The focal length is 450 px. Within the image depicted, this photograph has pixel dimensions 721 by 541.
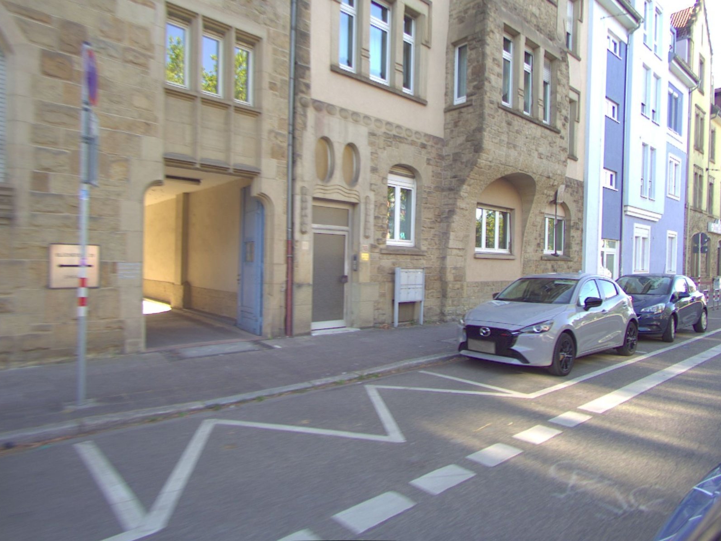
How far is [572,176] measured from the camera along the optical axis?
53.7 ft

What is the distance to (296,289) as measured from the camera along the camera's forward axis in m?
8.73

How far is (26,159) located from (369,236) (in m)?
6.26

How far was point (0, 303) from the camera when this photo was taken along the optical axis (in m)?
5.71

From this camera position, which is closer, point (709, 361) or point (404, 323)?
point (709, 361)

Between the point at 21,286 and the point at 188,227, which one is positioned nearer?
the point at 21,286

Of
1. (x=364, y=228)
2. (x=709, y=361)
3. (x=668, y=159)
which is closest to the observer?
(x=709, y=361)

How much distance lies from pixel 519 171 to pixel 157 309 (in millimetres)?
10512

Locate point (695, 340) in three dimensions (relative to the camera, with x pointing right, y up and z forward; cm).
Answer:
(719, -144, 983)

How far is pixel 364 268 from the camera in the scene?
32.5ft

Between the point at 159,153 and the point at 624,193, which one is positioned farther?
the point at 624,193

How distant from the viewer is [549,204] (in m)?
15.8

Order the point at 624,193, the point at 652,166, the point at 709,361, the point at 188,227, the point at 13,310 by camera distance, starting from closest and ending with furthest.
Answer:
the point at 13,310 < the point at 709,361 < the point at 188,227 < the point at 624,193 < the point at 652,166

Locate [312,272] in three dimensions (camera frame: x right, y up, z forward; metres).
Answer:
(-1.02, -0.05, 9.30)

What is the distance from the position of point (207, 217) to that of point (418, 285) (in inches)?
218

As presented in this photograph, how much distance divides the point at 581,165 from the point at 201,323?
14.7 metres

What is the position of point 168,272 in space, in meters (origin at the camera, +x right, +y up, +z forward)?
(-5.91, -0.04, 13.59)

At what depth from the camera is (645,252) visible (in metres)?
21.0

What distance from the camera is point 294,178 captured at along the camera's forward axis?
872 centimetres

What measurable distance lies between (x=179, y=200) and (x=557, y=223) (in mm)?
12451

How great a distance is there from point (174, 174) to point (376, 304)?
17.2ft

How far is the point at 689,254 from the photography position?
84.9 ft

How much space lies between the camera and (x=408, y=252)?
425 inches
